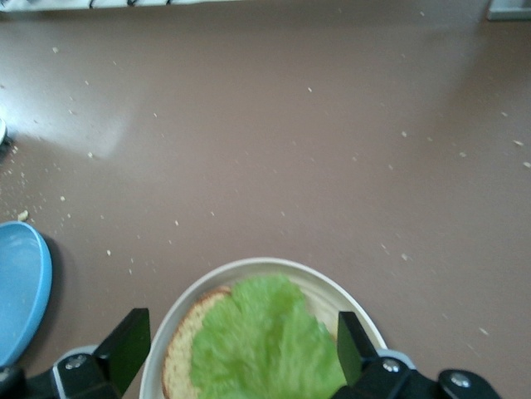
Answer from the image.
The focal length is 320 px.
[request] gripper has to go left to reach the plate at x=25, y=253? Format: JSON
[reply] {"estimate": true}
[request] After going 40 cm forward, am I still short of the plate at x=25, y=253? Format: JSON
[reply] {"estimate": false}
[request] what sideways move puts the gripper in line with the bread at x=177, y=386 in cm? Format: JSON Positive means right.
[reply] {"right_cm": -5.9}
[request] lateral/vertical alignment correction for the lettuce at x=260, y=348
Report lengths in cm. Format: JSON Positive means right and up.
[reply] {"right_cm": 0.7, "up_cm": -5.4}
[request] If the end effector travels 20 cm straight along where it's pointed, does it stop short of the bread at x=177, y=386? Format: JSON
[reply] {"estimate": false}
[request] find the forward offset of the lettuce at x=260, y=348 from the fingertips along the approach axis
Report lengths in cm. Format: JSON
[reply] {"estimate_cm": 6.1}
